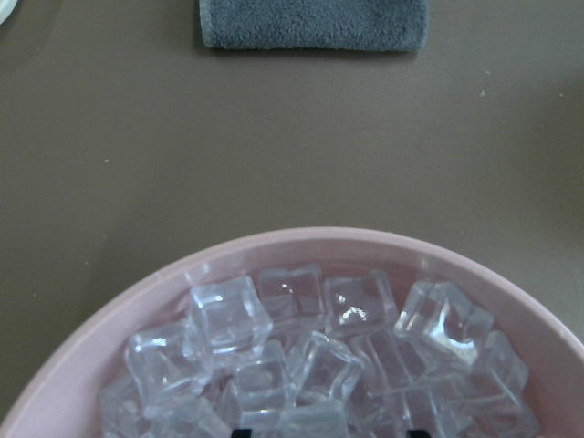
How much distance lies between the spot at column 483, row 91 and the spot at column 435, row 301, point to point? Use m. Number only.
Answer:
0.147
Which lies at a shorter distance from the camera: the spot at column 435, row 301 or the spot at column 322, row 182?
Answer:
spot at column 435, row 301
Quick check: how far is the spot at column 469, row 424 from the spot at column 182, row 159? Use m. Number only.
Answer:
0.178
